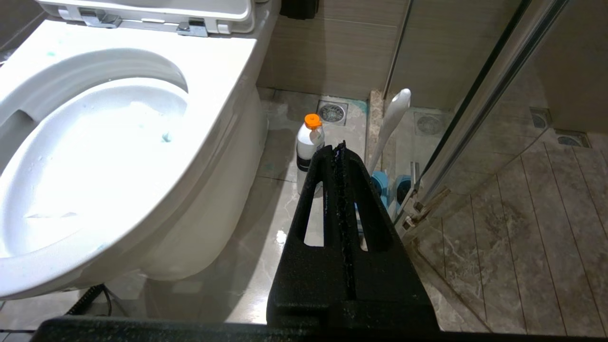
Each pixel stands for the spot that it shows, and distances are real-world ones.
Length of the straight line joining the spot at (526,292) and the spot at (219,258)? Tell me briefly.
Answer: Roughly 0.718 metres in a straight line.
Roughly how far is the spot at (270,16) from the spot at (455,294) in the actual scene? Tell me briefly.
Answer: It's about 0.704 metres.
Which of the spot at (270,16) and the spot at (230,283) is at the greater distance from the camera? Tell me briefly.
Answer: My answer is the spot at (230,283).
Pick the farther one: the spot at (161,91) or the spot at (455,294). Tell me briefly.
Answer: Probably the spot at (455,294).
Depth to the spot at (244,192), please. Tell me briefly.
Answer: About 0.795 metres.
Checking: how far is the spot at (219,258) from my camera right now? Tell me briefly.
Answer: It's about 0.737 metres away.
